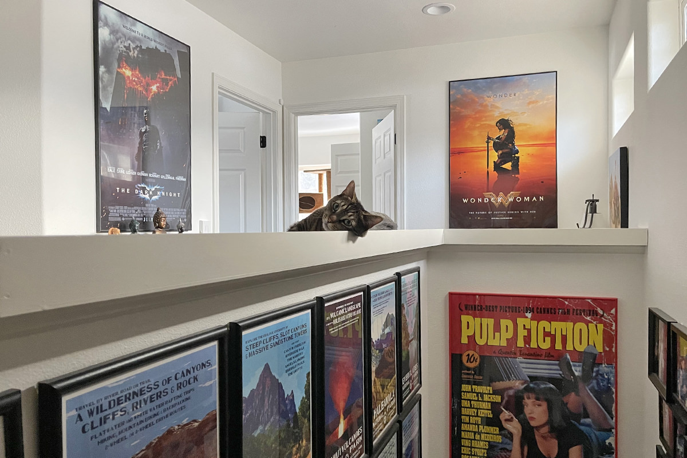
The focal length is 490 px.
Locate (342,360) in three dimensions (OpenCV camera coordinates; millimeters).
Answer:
(-3, 385, 1440)

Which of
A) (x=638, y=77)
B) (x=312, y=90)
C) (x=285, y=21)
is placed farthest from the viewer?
(x=312, y=90)

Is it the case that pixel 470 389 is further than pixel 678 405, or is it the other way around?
pixel 470 389

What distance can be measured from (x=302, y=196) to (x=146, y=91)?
5.00 metres

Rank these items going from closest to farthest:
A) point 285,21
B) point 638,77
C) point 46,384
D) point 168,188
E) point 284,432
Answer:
1. point 46,384
2. point 284,432
3. point 638,77
4. point 168,188
5. point 285,21

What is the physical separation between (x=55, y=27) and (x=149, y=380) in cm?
201

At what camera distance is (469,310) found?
2342 millimetres

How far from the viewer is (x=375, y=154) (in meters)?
4.67

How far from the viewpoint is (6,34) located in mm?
1933

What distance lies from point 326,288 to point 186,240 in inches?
30.2

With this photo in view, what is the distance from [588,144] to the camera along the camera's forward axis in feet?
11.4

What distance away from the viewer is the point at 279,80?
418 centimetres

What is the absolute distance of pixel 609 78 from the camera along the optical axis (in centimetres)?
336

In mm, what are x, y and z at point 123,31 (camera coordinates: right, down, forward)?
(-1117, -1001, 2496)

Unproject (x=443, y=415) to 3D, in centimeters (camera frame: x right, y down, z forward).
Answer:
(49, 91, 241)

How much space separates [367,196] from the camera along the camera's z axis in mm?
5461

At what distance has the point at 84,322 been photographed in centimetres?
63

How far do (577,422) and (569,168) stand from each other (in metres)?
1.95

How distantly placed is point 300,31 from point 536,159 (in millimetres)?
1936

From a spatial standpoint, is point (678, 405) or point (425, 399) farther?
point (425, 399)

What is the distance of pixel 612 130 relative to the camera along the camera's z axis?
326cm

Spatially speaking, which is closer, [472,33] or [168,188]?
[168,188]

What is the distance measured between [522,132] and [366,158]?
2.06 metres
